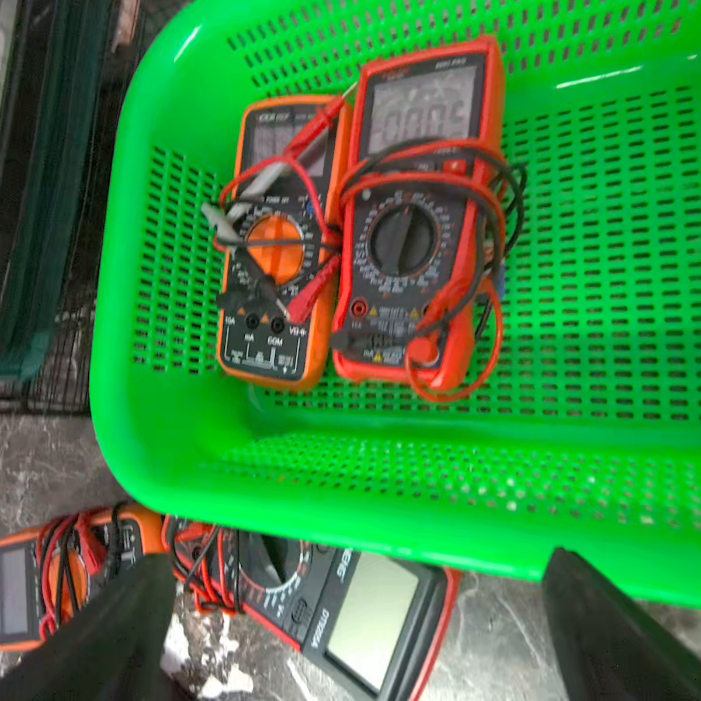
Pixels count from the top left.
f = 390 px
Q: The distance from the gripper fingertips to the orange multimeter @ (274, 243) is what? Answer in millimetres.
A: Looks like 187 millimetres.
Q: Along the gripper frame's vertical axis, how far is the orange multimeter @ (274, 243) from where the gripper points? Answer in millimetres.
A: Move 37 millimetres up.
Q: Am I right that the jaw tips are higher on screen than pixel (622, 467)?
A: No.
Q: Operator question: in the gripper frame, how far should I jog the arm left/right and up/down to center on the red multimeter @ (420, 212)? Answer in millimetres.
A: Go 31 millimetres right and 57 millimetres up.
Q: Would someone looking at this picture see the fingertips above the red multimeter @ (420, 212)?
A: No.
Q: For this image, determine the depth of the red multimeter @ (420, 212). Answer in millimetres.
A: 202 millimetres or so.
